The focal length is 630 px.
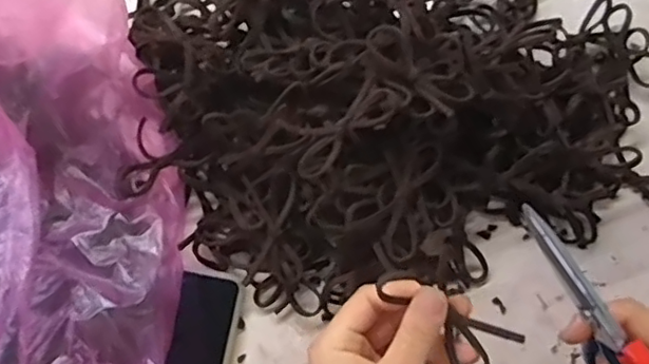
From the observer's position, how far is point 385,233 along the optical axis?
0.37 m

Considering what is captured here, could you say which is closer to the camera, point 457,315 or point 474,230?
point 457,315

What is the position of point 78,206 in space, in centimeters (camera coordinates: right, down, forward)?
(-14.5, 1.4, 37.5)

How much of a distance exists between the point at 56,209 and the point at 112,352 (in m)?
0.09

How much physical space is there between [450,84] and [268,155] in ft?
0.39

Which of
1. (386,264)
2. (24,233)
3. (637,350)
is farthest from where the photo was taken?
(386,264)

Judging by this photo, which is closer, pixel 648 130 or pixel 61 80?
pixel 61 80

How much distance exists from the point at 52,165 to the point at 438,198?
237 mm

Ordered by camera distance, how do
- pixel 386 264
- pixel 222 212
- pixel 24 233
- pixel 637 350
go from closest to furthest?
pixel 637 350, pixel 24 233, pixel 386 264, pixel 222 212

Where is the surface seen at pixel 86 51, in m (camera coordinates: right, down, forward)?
(-0.140, -0.077, 0.375)

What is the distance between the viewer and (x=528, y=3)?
0.45m

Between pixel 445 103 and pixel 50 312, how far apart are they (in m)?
0.25

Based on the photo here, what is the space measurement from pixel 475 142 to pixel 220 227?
0.18 m

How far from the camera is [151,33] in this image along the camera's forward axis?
0.41 meters

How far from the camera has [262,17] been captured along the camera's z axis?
1.363 feet

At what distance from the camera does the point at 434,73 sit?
37.7 cm

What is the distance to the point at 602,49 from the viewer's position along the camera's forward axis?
0.44 m

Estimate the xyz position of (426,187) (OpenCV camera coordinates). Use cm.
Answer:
(6.4, 0.3, 38.9)

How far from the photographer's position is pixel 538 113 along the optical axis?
1.279 ft

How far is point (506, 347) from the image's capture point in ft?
1.29

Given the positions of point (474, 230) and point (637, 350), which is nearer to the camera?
point (637, 350)

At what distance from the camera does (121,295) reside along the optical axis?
346 mm

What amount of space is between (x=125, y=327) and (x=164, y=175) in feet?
0.37
